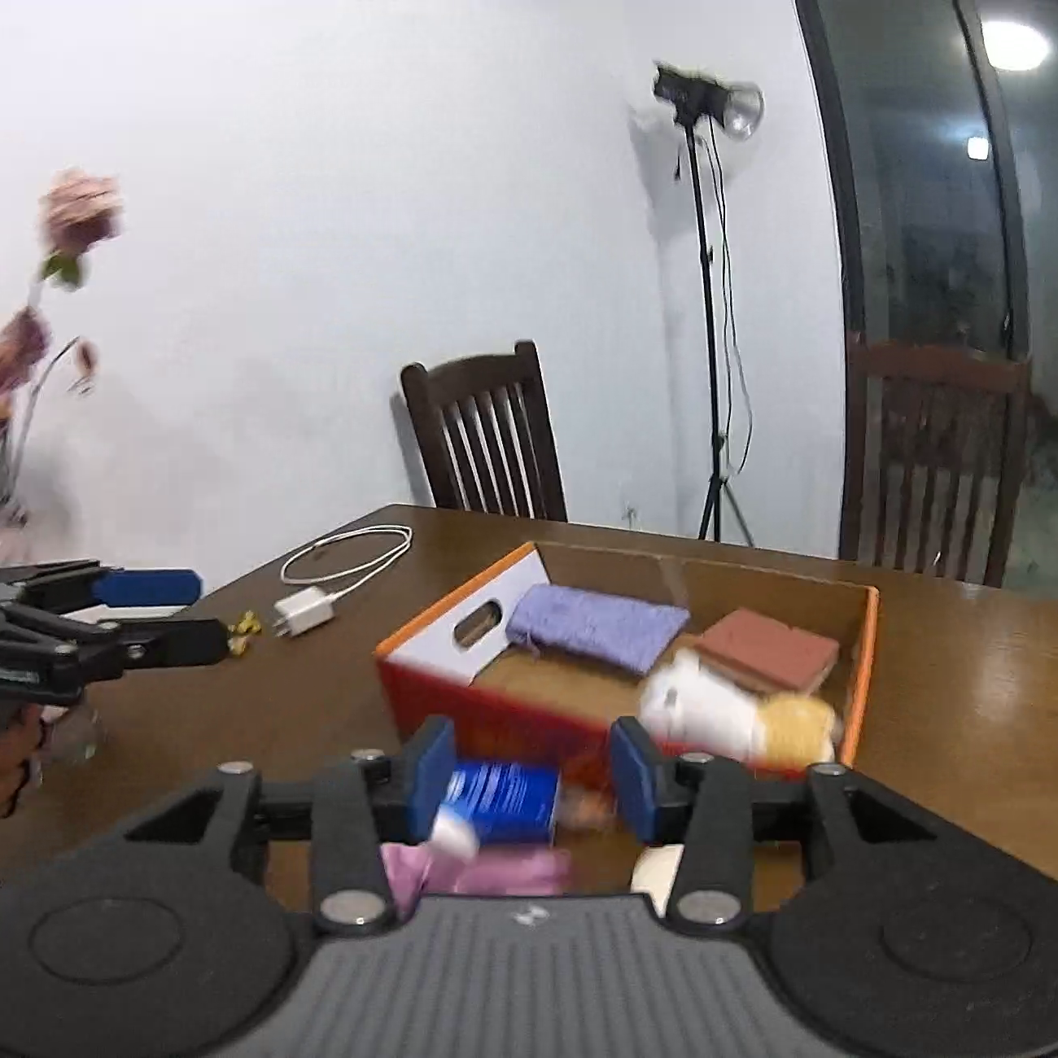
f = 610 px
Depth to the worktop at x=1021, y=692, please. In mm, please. The camera is 370 mm from the worktop at x=1021, y=692.
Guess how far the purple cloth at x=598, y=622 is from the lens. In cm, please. About 50.0 cm from the camera.
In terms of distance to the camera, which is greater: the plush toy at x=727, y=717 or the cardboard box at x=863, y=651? The cardboard box, it's more distant.
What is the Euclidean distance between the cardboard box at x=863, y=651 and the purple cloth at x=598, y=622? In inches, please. I get 8.6 in.
